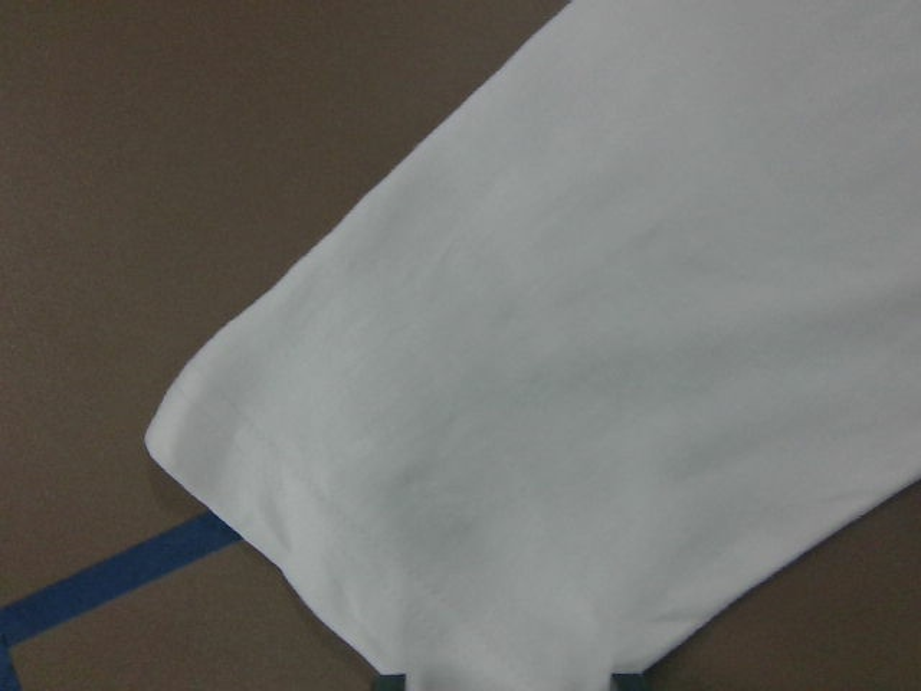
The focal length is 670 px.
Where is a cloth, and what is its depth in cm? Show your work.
Position in the image: (593, 367)
Edges: (439, 126), (825, 536)
Size in pixels = √((825 - 439)² + (536 - 126)²) = 563 px
Actual size ≈ 14.4 cm
Distance from the camera = focal length · actual size / size in pixels = 670 · 14.4 / 563 = 17.1 cm
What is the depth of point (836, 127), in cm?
17.5
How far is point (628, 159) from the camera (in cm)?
17.8
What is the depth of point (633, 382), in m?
0.17
